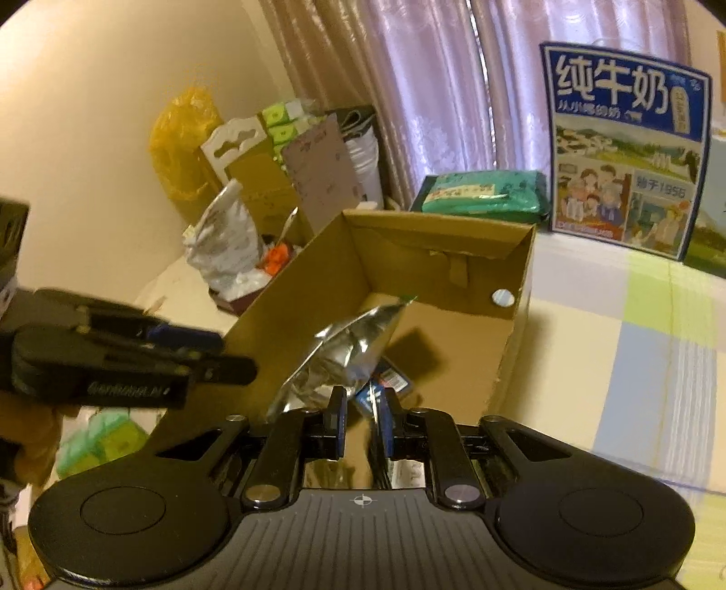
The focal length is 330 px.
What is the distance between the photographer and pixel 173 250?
1427 mm

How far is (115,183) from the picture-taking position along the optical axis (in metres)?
1.084

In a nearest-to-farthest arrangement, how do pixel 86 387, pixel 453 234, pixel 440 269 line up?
pixel 86 387
pixel 453 234
pixel 440 269

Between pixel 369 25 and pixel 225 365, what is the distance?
1.518 metres

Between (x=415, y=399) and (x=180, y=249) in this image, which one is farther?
(x=180, y=249)

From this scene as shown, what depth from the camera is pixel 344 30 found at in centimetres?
112.2

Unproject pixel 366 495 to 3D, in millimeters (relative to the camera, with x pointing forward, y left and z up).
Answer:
(58, -1, -34)

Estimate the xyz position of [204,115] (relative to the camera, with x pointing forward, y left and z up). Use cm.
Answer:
(111.6, 64.9, 81.1)

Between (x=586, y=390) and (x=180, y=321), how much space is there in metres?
1.174

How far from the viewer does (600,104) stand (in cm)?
26.9

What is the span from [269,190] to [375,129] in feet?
2.220

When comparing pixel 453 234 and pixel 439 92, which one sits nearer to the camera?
pixel 453 234

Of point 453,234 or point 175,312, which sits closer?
point 453,234

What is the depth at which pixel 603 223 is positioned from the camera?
15.00 inches

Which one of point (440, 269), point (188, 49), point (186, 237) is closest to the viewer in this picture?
point (440, 269)

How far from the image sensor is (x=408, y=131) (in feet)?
4.583

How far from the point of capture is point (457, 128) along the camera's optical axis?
4.331 feet

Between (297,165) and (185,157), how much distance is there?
0.531 m

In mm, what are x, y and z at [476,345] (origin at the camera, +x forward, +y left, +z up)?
(354, -124, -35)

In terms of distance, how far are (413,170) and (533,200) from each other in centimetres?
121.8

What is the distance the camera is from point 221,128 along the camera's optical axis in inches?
44.75

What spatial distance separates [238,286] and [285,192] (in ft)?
1.109

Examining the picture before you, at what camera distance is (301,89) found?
1502mm
